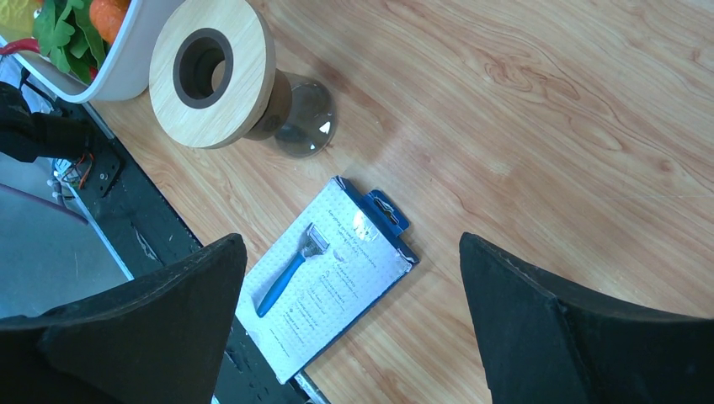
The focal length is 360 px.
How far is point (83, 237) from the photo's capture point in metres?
0.556

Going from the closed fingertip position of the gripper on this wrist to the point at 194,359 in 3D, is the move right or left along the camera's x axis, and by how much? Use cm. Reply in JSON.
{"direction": "left", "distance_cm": 4.0}

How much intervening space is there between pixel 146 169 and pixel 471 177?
17.16 inches

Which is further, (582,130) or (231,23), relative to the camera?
(582,130)

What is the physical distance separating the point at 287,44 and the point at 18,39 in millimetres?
416

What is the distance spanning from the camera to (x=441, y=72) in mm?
342

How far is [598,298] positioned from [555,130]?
10.25 inches

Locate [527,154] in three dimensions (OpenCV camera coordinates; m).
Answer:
(0.150, -0.039, 0.311)

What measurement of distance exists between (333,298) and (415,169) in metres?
0.147

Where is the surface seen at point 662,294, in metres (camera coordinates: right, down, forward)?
(0.234, 0.071, 0.271)

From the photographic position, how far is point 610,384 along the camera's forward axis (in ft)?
0.206

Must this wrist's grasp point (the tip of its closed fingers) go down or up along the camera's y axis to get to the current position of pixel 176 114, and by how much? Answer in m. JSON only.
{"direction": "up", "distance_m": 0.086}

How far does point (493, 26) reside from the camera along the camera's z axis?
32.4 centimetres

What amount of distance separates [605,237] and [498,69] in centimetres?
16.7

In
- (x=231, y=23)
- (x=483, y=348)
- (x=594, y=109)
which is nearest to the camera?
(x=483, y=348)

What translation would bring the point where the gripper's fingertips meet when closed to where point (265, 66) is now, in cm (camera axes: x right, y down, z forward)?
(-5.5, -11.0, 9.9)

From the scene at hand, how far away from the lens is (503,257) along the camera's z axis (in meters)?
0.112

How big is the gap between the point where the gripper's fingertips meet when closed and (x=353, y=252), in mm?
193

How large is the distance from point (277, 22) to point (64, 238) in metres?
0.489

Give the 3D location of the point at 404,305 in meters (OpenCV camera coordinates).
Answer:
(0.050, 0.102, 0.352)

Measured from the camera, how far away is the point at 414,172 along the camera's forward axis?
0.350 meters

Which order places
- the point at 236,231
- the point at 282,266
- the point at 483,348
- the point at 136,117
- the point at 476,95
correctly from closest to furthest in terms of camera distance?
the point at 483,348 → the point at 476,95 → the point at 282,266 → the point at 236,231 → the point at 136,117

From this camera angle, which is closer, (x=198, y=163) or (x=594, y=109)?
(x=594, y=109)

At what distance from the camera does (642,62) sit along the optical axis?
10.97 inches

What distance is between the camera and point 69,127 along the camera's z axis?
51.5 centimetres

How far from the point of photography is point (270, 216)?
16.46 inches
